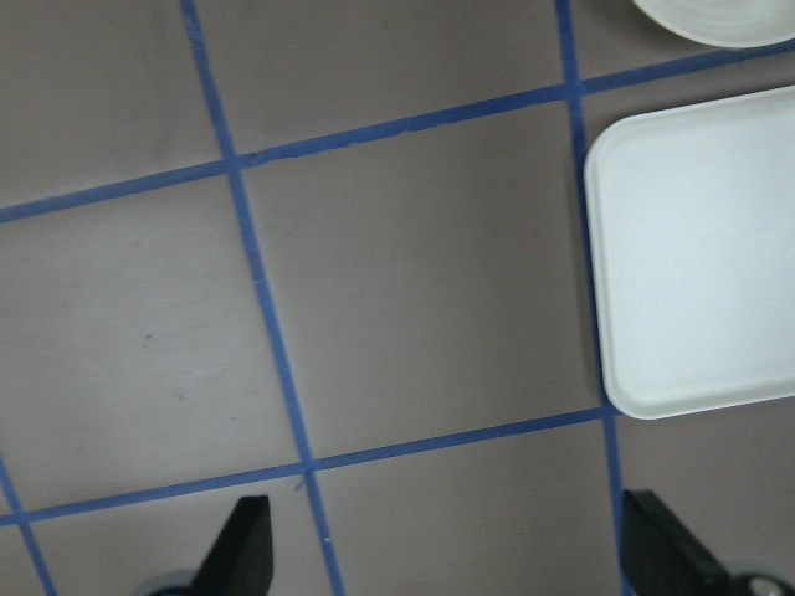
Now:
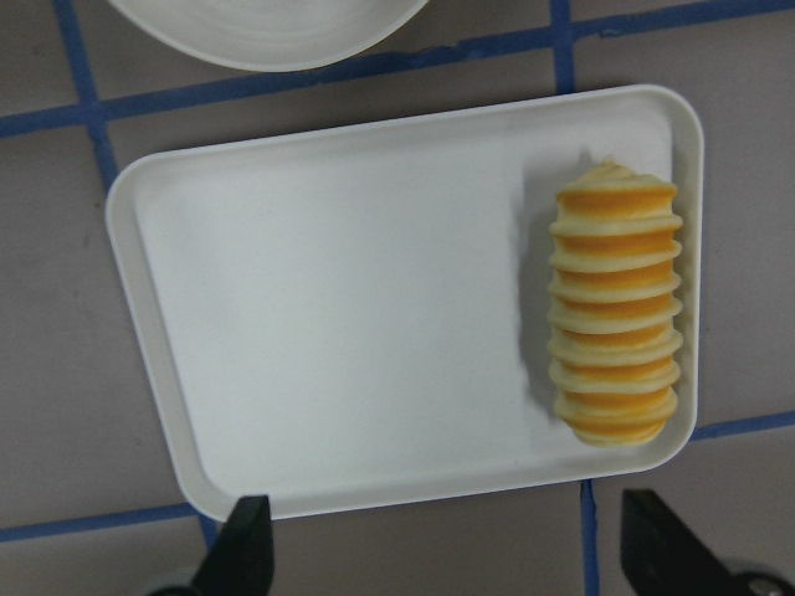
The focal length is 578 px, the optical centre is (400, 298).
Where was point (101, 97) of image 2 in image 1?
[581, 77]
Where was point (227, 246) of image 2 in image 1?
[663, 189]
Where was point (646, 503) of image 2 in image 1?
on the gripper
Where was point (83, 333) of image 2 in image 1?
[538, 266]
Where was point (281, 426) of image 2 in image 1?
[685, 337]
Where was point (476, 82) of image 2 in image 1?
out of view
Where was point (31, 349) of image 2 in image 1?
[495, 281]
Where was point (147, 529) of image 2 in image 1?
[561, 433]
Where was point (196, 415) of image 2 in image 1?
[618, 330]
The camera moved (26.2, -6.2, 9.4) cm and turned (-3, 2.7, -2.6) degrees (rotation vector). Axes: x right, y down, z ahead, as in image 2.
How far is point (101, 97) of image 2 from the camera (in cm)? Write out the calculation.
Same point in image 1: (581, 77)
Lens distortion: small
Without the rotation = (581, 77) rotated by (3, -2.7, 2.6) degrees = (566, 53)
Disparity in x = 566 - 101 = 465 px
Pixels from centre = 566 - 400 = 166 px
Depth = (focal length × move right - pixels from centre × move ahead) / disparity = (578 × 26.2 - 166 × 9.4) / 465 = (15143.6 - 1560.4) / 465 = 13583.2 / 465 = 29.2 cm
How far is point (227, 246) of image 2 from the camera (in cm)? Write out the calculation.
Same point in image 1: (663, 189)
Lens distortion: small
Without the rotation = (663, 189) rotated by (3, -2.7, 2.6) degrees = (639, 171)
Disparity in x = 639 - 227 = 412 px
Pixels from centre = 639 - 400 = 239 px
Depth = (focal length × move right - pixels from centre × move ahead) / disparity = (578 × 26.2 - 239 × 9.4) / 412 = (15143.6 - 2246.6) / 412 = 12897 / 412 = 31.3 cm
